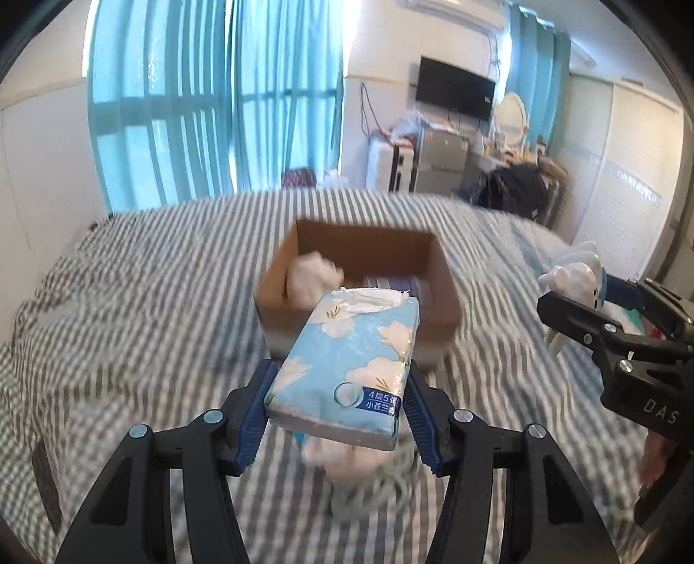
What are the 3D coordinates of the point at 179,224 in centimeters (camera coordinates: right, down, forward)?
(-38.0, -17.5, 55.0)

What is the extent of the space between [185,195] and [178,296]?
1139mm

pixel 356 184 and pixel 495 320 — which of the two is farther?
pixel 356 184

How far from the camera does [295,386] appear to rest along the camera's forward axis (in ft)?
0.300

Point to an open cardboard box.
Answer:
(360, 278)

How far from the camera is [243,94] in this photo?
63.48 inches

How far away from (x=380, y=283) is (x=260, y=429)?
32.2 cm

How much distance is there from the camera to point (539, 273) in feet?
1.466

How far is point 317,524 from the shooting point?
184 millimetres

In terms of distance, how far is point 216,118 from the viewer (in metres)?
1.440

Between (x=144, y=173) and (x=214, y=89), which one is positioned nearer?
(x=144, y=173)

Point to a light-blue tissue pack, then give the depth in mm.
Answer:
(347,365), 95 mm

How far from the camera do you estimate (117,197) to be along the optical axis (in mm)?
706

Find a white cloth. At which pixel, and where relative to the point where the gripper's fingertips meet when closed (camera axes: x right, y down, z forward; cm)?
[312, 278], offset (-3.0, -5.9, 21.4)

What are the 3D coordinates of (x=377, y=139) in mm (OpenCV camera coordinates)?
(304, -1182, 1741)

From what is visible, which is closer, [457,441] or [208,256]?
[457,441]

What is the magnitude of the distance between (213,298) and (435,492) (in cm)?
40.1

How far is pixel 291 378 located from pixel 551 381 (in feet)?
1.190

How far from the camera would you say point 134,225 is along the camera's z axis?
0.545 metres

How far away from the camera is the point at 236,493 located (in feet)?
0.637
